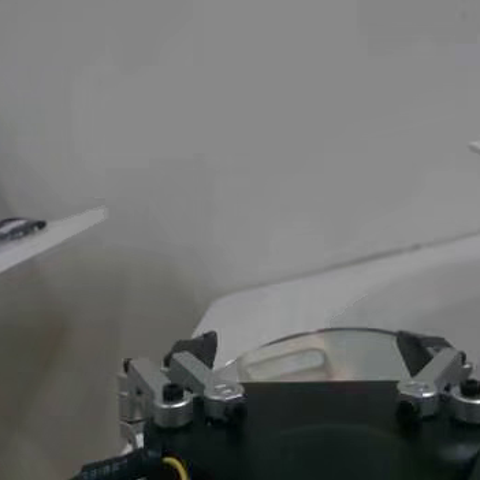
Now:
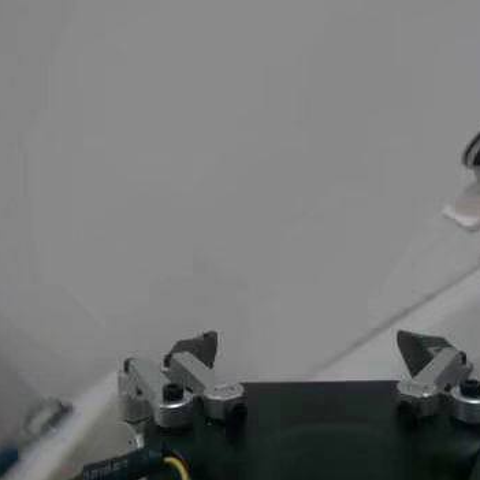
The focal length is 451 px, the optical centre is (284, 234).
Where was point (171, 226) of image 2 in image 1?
[196, 89]
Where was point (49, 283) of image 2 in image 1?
[60, 105]
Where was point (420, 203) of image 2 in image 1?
[443, 152]
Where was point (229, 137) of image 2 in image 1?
[283, 18]
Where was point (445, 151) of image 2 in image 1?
out of view
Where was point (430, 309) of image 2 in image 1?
[413, 256]
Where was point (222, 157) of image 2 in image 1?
[269, 37]
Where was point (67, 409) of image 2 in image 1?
[45, 224]
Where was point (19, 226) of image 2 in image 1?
[46, 36]
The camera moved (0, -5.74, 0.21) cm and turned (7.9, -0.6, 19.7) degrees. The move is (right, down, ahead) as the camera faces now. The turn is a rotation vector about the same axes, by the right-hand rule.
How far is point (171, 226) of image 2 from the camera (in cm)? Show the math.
Match in image 1: (196, 89)
Lens distortion: small
Corrected for the turn = (196, 89) rotated by (-7.9, 0.6, -19.7) degrees = (171, 190)
Disparity in y = 190 − 226 = -36 px
Pixels from centre = 190 − 234 = -44 px
Depth = (focal length × move down − pixels from centre × move ahead) ÷ disparity = (451 × (-5.74) − (-44) × 0.21) ÷ (-36) = (-2588.74 − (-9.24)) ÷ (-36) = -2579.5 ÷ (-36) = 71.7 cm
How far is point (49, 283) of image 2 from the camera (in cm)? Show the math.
Match in image 1: (60, 105)
Lens distortion: small
Corrected for the turn = (60, 105) rotated by (-7.9, 0.6, -19.7) degrees = (50, 249)
Disparity in y = 249 − 283 = -34 px
Pixels from centre = 249 − 234 = 15 px
Depth = (focal length × move down − pixels from centre × move ahead) ÷ disparity = (451 × (-5.74) − 15 × 0.21) ÷ (-34) = (-2588.74 − 3.15) ÷ (-34) = -2591.89 ÷ (-34) = 76.2 cm
